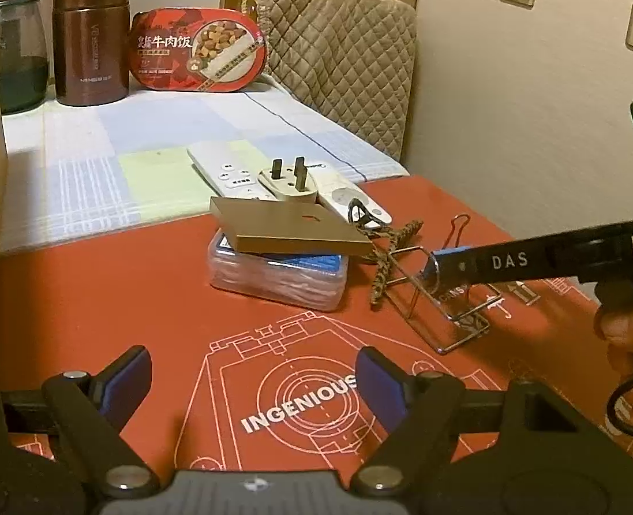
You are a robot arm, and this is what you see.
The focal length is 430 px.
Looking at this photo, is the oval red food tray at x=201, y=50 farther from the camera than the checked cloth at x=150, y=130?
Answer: Yes.
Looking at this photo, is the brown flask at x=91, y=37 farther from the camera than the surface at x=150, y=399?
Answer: Yes.
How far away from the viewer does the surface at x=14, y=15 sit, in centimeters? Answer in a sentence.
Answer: From the viewpoint of this photo, the surface at x=14, y=15 is 39.2 cm away.
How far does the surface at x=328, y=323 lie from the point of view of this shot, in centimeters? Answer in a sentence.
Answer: The camera sees the surface at x=328, y=323 at a depth of 25.9 cm.
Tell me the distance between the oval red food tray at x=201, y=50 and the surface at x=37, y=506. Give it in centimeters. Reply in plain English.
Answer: Straight-line distance, the oval red food tray at x=201, y=50 to the surface at x=37, y=506: 63.9 cm.
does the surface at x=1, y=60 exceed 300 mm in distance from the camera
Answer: Yes.
